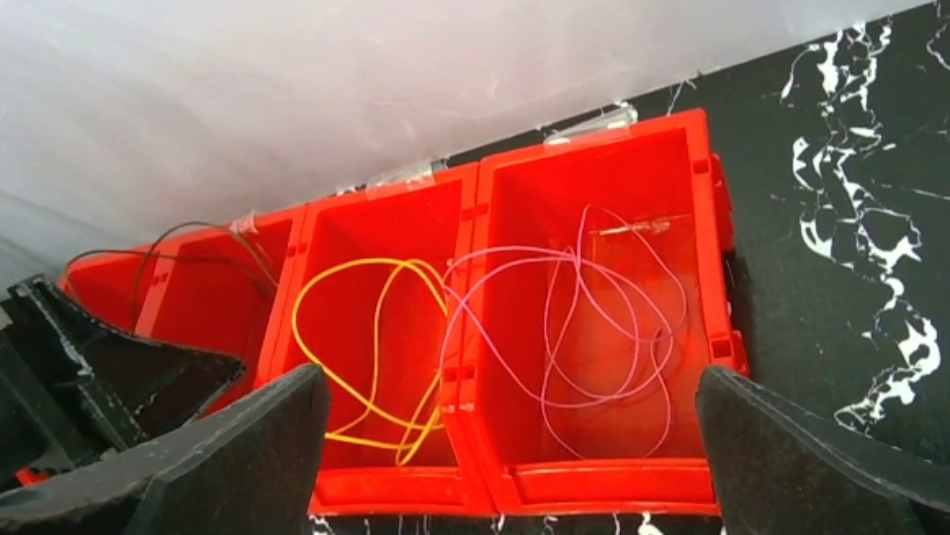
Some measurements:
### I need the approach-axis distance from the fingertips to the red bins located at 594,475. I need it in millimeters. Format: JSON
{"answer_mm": 43}

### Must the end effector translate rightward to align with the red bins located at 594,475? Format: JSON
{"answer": true}

